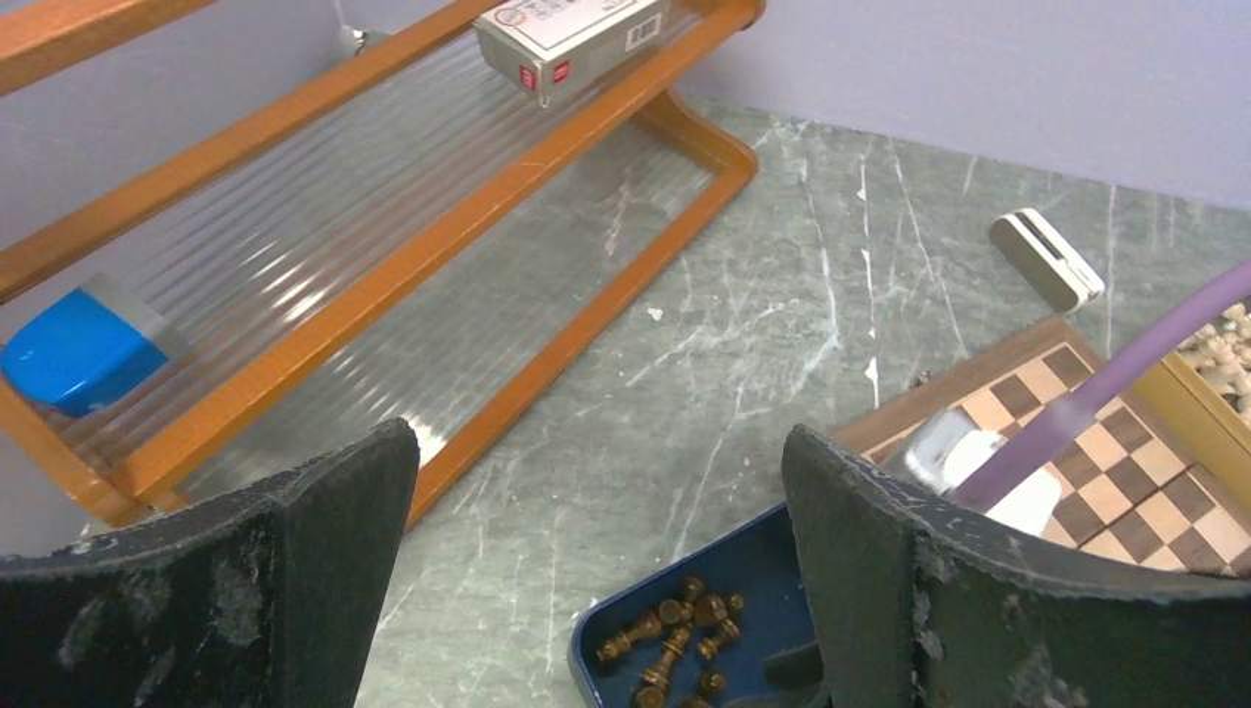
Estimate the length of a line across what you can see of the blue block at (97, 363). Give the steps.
True span: about 4.8 cm
Edge pixels: (56, 302), (121, 399)
Apparent span = sqrt((121 - 56)^2 + (399 - 302)^2) = 117 px
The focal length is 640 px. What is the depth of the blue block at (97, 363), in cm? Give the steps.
Depth = focal length * true span / apparent span = 640 * 4.8 / 117 = 26.3 cm
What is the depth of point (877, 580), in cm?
9.3
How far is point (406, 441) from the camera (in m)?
0.142
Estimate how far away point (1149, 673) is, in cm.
4.9
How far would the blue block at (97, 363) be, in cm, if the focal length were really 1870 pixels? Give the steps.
Depth = focal length * true span / apparent span = 1870 * 4.8 / 117 = 76.7 cm
